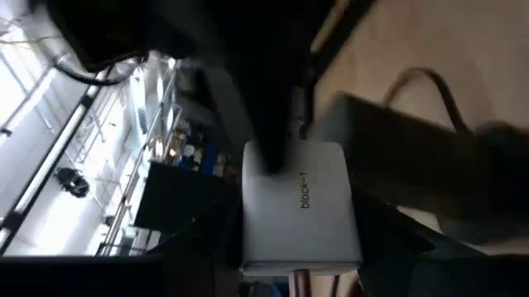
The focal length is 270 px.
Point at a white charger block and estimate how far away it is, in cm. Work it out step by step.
Position in the image: (298, 211)
Opposite edges: (298, 142), (301, 269)
Size in the image = √((301 - 298)² + (269 - 142)²) = 127 px
True size ≈ 4.2 cm
Distance = focal length × true size / size in the image = 270 × 4.2 / 127 = 8.9 cm
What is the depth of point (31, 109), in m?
2.659
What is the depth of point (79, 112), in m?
2.423
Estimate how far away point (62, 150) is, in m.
2.268
